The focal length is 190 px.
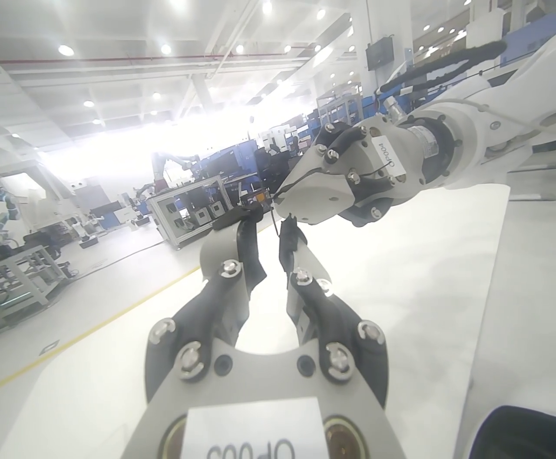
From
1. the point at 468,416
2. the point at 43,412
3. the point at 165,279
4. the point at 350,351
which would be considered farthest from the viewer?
the point at 165,279

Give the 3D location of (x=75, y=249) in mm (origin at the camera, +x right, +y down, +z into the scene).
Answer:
(-5770, 646, 5810)

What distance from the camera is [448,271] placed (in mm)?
292

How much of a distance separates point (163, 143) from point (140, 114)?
4.447ft

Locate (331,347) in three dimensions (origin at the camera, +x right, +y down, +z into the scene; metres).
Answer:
(0.020, 0.038, 0.061)

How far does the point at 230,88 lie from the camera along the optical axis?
6.876 m

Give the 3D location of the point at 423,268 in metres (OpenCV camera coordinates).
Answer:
(0.255, 0.066, 0.316)

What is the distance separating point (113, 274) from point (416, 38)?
29.277ft

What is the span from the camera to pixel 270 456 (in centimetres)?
4.3

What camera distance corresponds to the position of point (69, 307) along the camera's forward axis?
2699mm

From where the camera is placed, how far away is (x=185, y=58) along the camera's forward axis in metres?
5.577

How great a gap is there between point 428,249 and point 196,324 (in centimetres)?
42.4

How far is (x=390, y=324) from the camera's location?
0.818 ft

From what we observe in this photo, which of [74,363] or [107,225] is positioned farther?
[107,225]

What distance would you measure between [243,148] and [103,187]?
547.0 cm

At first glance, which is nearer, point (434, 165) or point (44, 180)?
point (434, 165)

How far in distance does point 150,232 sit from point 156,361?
19.267 ft

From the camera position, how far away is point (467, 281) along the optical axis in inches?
10.57

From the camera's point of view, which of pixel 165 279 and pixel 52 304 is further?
pixel 52 304

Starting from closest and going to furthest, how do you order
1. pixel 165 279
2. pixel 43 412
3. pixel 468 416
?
pixel 468 416 < pixel 43 412 < pixel 165 279

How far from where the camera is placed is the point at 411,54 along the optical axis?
474.7 centimetres

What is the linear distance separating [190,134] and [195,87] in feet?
4.699

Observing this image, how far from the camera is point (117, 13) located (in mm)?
3948
